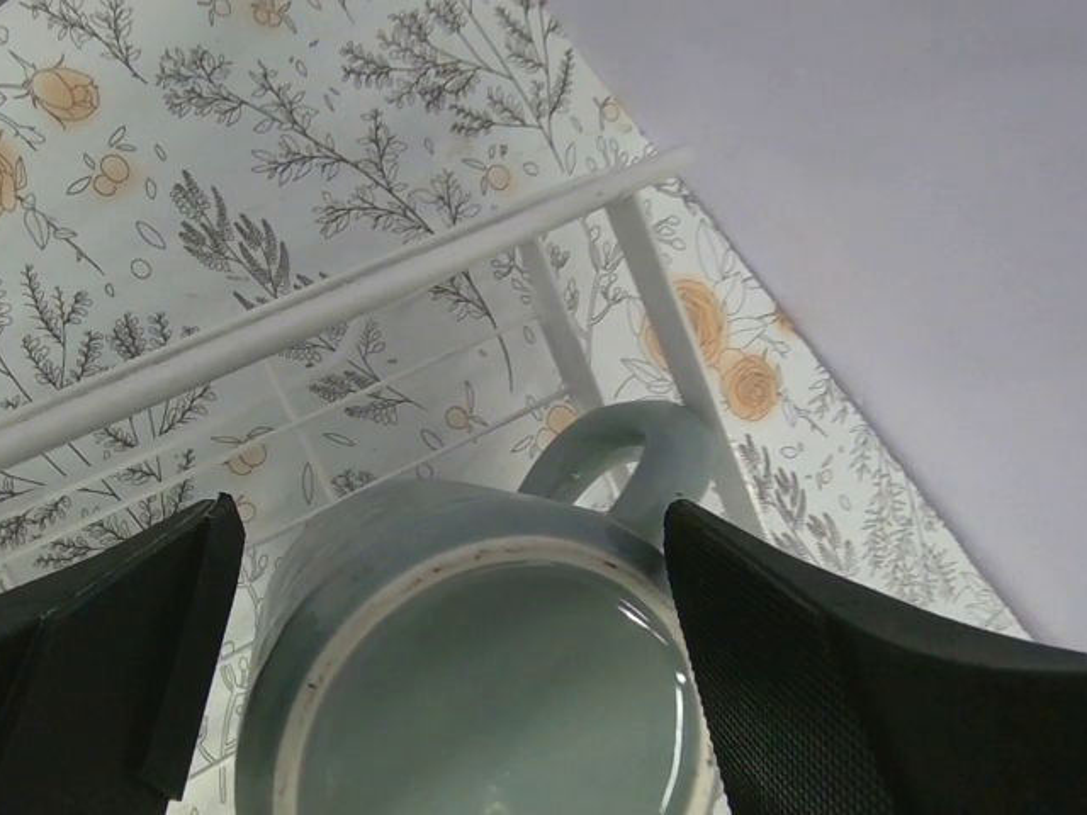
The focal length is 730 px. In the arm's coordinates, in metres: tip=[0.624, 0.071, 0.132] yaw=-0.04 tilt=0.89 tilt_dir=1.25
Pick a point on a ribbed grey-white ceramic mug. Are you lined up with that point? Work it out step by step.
Ribbed grey-white ceramic mug: at (473, 688)
Spot straight below the gripper: (448, 507)
Error right in the picture ≈ -0.001 m
Error up in the picture ≈ -0.030 m
Picture right, in the arm's axes = (cos(yaw), sin(yaw)) = (cos(-0.04), sin(-0.04)) = (0.999, -0.040)
Picture up, in the arm's axes = (-sin(yaw), cos(yaw)) = (0.040, 0.999)
Move = error right × picture right + error up × picture up = -0.001 × (0.999, -0.040) + (-0.030) × (0.040, 0.999) = (-0.002, -0.030) m
New position = tip + move = (0.624, 0.071) + (-0.002, -0.030) = (0.622, 0.041) m
Distance to move = √((-0.002)² + (-0.030)²) = 0.030 m
Lined up (within 0.02 m)? 0.030 ≥ 0.02, so no
